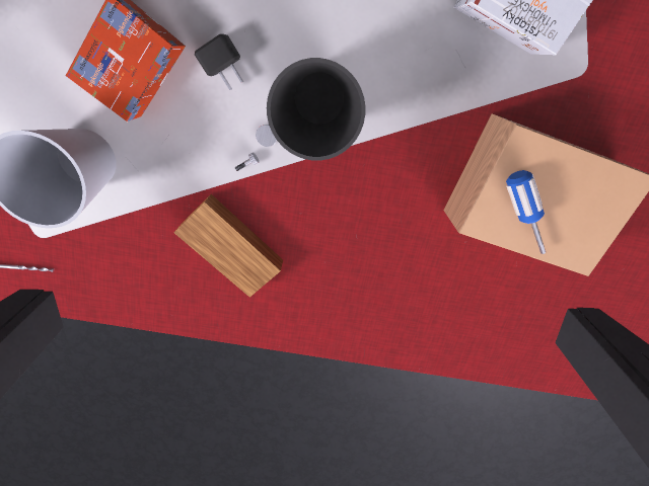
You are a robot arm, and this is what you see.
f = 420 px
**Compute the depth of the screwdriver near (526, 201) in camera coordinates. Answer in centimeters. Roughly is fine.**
35 cm

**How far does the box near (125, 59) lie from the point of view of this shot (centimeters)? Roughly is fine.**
36 cm

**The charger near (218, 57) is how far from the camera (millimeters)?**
363 mm

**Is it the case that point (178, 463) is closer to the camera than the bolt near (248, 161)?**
No

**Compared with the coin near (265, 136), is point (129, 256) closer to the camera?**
No

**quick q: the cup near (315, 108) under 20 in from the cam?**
Yes

